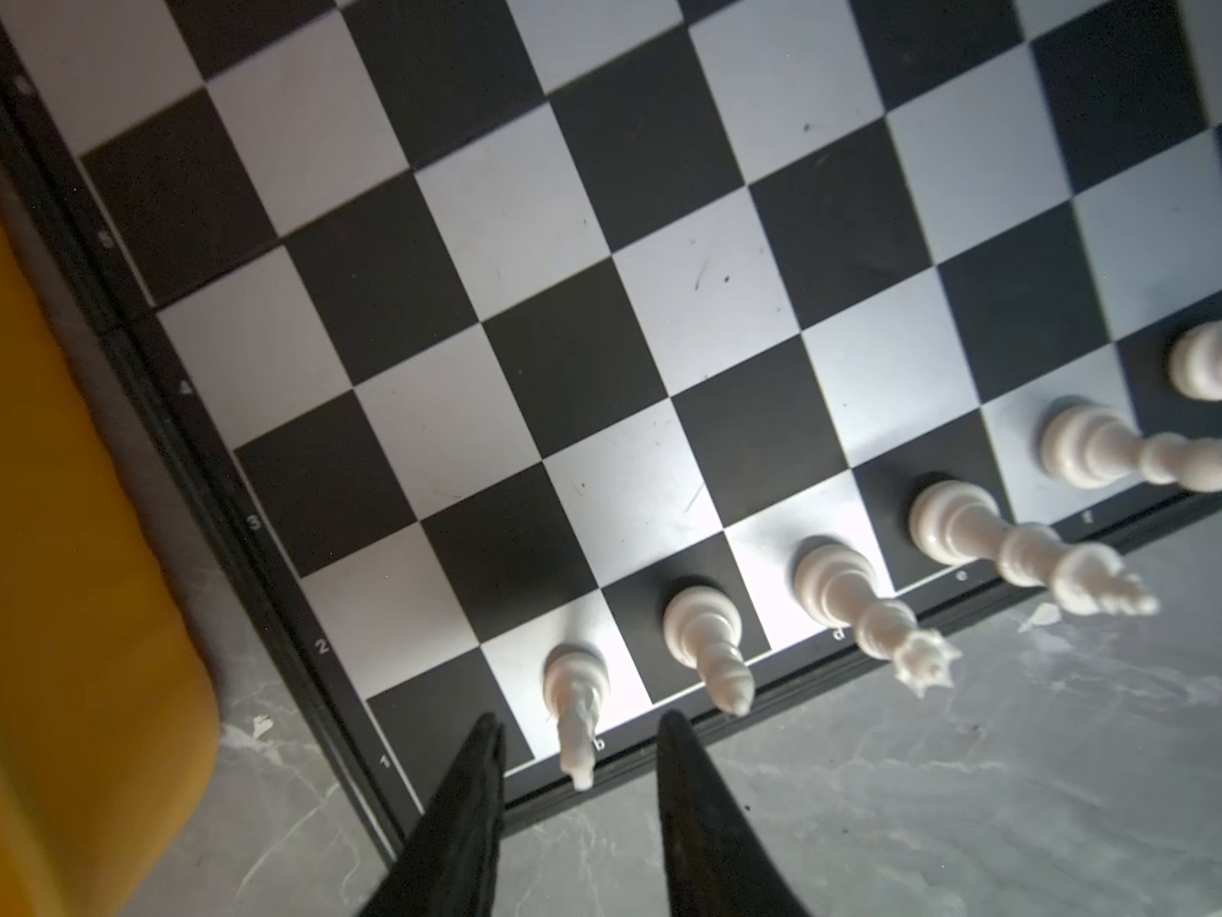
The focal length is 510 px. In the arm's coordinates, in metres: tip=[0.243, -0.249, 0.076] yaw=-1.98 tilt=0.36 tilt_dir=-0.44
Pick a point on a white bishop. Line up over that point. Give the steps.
White bishop: at (704, 636)
Going straight down, the gripper lands at: (575, 636)
Offset right in the picture ~ 0.031 m
Offset up in the picture ~ 0.006 m
Picture right, in the arm's axes = (cos(yaw), sin(yaw)) = (cos(-1.98), sin(-1.98)) = (-0.398, -0.917)
Picture up, in the arm's axes = (-sin(yaw), cos(yaw)) = (0.917, -0.398)
Move = offset right * picture right + offset up * picture up = 0.031 * (-0.398, -0.917) + 0.006 * (0.917, -0.398) = (-0.007, -0.031) m
Goal = tip + move = (0.243, -0.249) + (-0.007, -0.031) = (0.236, -0.280) m
Distance to move = sqrt((-0.007)**2 + (-0.031)**2) = 0.032 m
Lined up to begin with (within 0.02 m)? 0.032 >= 0.02, so no
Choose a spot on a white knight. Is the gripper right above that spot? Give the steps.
White knight: at (574, 689)
Going straight down, the gripper lands at: (575, 636)
Offset right in the picture ~ 0.000 m
Offset up in the picture ~ -0.007 m
Picture right, in the arm's axes = (cos(yaw), sin(yaw)) = (cos(-1.98), sin(-1.98)) = (-0.398, -0.917)
Picture up, in the arm's axes = (-sin(yaw), cos(yaw)) = (0.917, -0.398)
Move = offset right * picture right + offset up * picture up = 0.000 * (-0.398, -0.917) + (-0.007) * (0.917, -0.398) = (-0.006, 0.003) m
Goal = tip + move = (0.243, -0.249) + (-0.006, 0.003) = (0.237, -0.246) m
Distance to move = sqrt((-0.006)**2 + 0.003**2) = 0.007 m
Lined up (within 0.02 m)? 0.007 < 0.02, so yes
